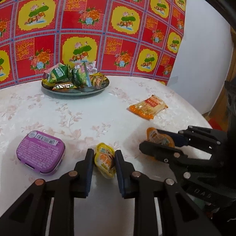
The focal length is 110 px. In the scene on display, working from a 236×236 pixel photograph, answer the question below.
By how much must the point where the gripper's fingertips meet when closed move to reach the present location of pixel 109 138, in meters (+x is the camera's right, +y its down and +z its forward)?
(0.006, -0.012, 0.029)

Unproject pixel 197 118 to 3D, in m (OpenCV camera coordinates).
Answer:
(0.233, -0.001, 0.265)

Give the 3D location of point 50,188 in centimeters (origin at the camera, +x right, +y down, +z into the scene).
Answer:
(-4.5, 5.0, 5.5)

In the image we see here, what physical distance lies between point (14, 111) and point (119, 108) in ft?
0.707

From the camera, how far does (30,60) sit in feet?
0.740

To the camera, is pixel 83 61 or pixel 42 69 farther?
pixel 83 61

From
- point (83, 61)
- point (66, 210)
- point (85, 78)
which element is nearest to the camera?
point (66, 210)

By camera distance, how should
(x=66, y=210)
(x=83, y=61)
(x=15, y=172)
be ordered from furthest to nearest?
1. (x=83, y=61)
2. (x=15, y=172)
3. (x=66, y=210)

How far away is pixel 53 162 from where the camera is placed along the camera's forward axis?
0.296 feet

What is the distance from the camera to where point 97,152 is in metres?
0.106

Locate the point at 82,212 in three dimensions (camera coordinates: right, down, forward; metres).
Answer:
(-0.030, 0.089, 0.072)

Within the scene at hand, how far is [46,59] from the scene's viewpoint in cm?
25.3

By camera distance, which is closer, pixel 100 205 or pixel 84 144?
pixel 100 205

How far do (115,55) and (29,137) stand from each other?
0.375 meters

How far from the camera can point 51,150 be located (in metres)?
0.099

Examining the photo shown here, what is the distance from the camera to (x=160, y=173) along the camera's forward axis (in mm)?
128

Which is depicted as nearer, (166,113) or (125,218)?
(125,218)

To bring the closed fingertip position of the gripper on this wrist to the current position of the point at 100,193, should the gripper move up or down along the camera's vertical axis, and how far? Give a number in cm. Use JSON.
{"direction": "down", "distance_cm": 3.5}

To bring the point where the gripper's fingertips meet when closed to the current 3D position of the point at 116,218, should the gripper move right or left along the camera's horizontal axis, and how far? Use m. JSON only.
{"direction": "right", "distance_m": 0.020}

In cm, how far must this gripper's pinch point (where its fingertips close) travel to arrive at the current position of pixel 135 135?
6.5

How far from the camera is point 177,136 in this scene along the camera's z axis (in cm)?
13.2

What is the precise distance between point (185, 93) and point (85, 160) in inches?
37.46

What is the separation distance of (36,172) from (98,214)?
81 millimetres

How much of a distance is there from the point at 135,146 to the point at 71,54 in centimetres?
32.3

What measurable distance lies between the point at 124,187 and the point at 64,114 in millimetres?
154

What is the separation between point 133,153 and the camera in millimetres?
144

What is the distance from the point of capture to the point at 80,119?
0.173 m
